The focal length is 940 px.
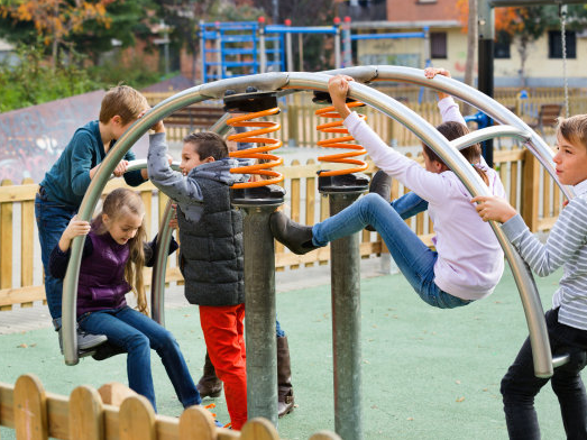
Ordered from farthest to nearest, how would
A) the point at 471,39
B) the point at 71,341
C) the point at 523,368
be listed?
the point at 471,39, the point at 71,341, the point at 523,368

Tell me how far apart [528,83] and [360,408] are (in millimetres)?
42378

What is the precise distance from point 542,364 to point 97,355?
6.78 ft

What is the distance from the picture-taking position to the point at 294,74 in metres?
3.55

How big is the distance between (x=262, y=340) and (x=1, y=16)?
3334 cm

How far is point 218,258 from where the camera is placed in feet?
13.9

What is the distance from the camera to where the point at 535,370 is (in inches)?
127

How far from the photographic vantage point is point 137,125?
3.83 meters

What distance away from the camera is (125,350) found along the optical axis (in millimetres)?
4225

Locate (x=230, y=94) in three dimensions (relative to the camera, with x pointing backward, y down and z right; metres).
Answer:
(-3.61, -0.48, -0.24)

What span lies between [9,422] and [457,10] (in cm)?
4554

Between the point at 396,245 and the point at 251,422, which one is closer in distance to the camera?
the point at 251,422

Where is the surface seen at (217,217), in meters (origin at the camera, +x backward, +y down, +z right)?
(-4.22, -0.01, -0.34)

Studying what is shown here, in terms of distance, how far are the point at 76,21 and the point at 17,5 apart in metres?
2.27

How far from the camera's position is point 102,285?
4.38m

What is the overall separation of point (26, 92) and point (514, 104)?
512 inches

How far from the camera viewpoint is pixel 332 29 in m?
25.0

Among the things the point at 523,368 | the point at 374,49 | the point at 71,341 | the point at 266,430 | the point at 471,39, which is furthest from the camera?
the point at 374,49

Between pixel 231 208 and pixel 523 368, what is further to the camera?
pixel 231 208

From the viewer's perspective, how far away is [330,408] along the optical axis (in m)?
4.89

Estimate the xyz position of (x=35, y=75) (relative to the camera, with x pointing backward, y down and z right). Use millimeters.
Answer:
(-19471, -2981, -5335)

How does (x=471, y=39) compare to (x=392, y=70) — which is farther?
(x=471, y=39)

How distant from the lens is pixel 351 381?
3926 mm
